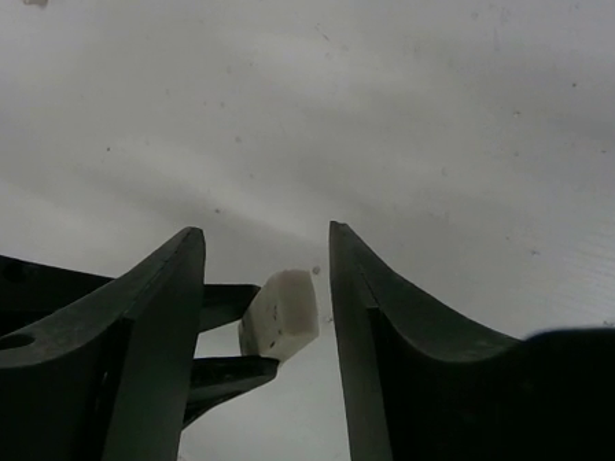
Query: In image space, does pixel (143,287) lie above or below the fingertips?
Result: below
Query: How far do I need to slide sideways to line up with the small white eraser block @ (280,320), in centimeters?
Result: right 0.4 cm
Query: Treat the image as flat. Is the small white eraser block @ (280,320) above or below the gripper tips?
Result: below
